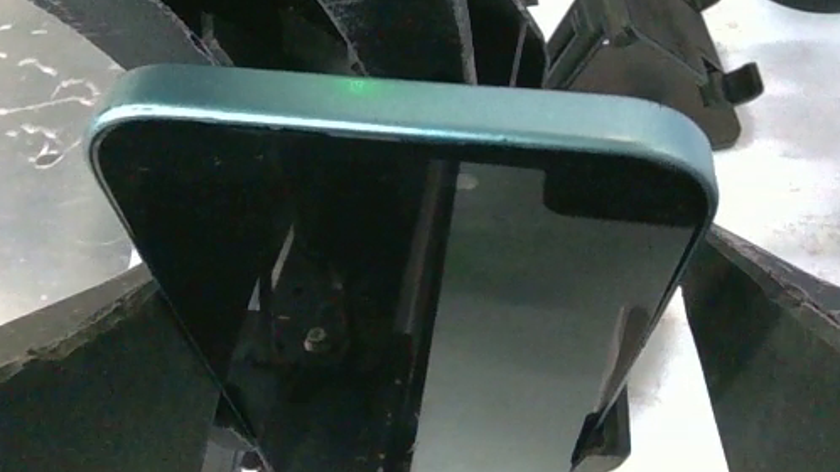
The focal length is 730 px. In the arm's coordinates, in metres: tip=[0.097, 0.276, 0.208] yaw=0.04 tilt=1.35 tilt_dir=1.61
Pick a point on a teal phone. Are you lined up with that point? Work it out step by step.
Teal phone: pixel (415, 240)
Spot straight below the gripper: (479, 389)
Gap right in the picture ≈ -0.004 m
Gap up in the picture ≈ -0.020 m (measured in the arm's xy plane; from this camera angle, the point appears above the landing spot)
Picture right, in the arm's axes = (cos(yaw), sin(yaw)) = (cos(0.04), sin(0.04)) = (0.999, 0.040)
Picture up, in the arm's axes = (-sin(yaw), cos(yaw)) = (-0.040, 0.999)
Move = gap right × picture right + gap up × picture up = -0.004 × (0.999, 0.040) + (-0.020) × (-0.040, 0.999) = (-0.003, -0.020) m
Goal = tip + move = (0.097, 0.276) + (-0.003, -0.020) = (0.094, 0.256) m
Length of the move = √((-0.003)² + (-0.020)²) = 0.02022 m
Lined up (within 0.02 m)? 0.02022 ≥ 0.02, so no
